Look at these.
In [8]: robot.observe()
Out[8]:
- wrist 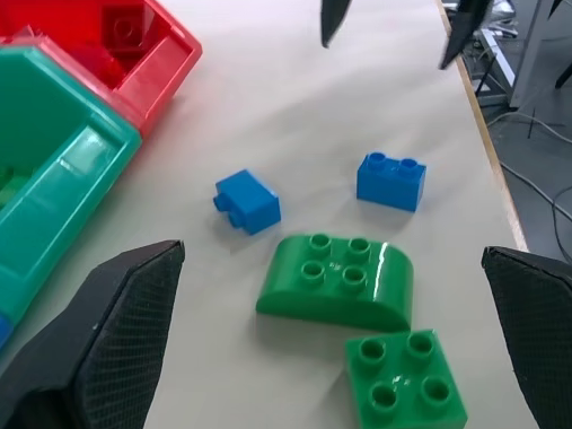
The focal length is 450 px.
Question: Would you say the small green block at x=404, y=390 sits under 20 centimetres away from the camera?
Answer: yes

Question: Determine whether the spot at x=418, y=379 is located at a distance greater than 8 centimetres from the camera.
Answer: yes

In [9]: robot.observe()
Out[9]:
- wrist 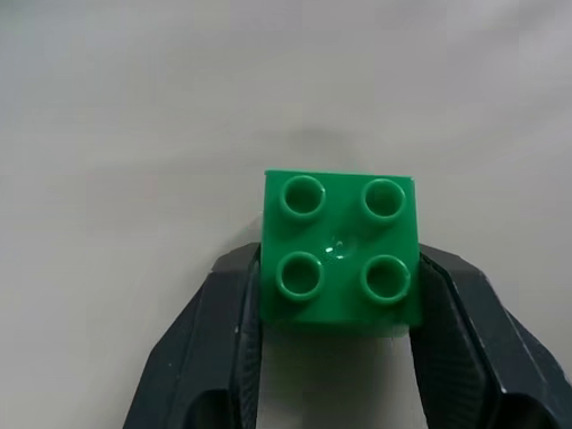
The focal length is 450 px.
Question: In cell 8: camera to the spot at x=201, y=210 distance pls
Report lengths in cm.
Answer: 25.2 centimetres

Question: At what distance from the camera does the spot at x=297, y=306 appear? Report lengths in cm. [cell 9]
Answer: 8.6 centimetres

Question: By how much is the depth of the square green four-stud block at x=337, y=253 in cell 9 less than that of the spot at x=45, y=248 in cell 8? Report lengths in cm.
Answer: 10.5 centimetres

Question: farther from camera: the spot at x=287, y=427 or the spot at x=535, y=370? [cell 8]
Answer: the spot at x=287, y=427

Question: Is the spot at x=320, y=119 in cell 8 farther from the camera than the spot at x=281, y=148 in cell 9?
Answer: yes

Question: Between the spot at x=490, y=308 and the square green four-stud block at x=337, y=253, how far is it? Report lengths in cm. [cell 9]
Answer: 3.1 centimetres

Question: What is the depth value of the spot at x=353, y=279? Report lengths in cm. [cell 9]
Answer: 8.7 centimetres

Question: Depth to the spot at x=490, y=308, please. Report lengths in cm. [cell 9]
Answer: 6.9 centimetres

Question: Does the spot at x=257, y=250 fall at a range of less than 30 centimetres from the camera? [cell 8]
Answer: yes

